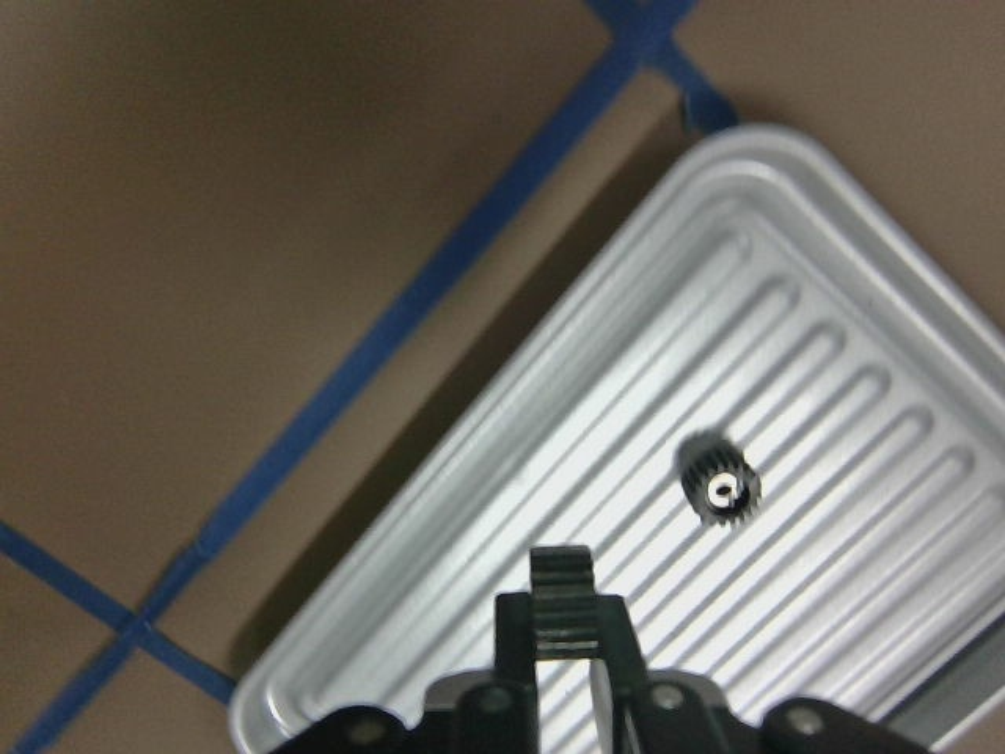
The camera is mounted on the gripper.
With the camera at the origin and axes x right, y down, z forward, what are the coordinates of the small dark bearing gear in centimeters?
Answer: (7.0, 3.6, 24.0)
